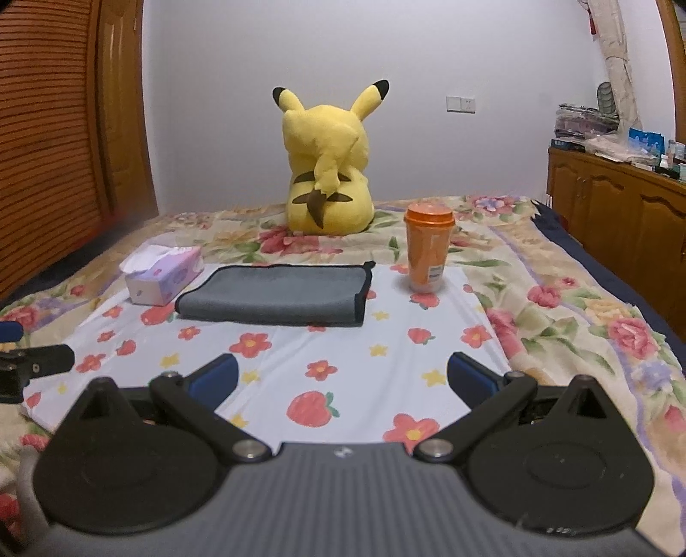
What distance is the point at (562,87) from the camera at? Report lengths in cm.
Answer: approximately 133.0 cm
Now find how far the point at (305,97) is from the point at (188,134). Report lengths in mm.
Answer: approximately 784 mm
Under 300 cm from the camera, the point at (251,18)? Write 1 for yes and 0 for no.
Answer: 1
